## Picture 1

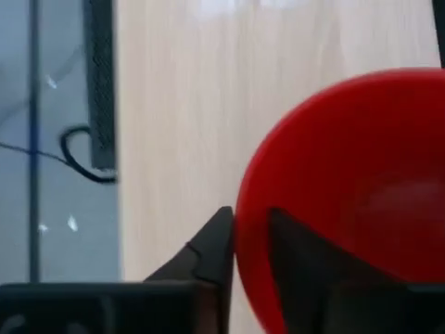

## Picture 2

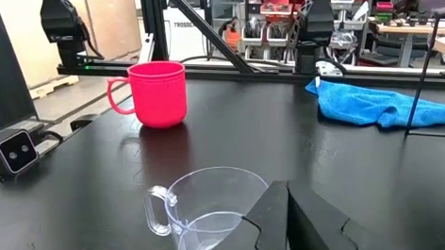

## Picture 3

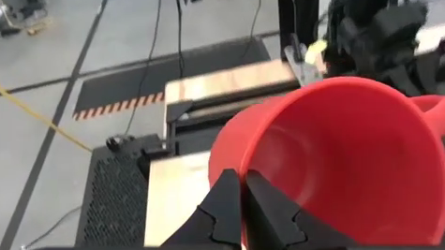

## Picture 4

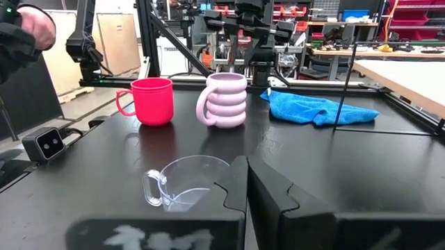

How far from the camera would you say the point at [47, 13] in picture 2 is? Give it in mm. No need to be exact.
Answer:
760 mm
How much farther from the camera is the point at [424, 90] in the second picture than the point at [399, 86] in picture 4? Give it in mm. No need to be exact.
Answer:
354 mm
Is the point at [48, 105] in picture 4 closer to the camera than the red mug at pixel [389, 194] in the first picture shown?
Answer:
no
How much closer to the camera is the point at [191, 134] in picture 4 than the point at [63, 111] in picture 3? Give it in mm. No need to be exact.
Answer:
1777 mm
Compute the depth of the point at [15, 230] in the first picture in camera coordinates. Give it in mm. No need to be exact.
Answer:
1417 mm
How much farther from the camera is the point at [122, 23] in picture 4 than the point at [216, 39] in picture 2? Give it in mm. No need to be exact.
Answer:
2909 mm
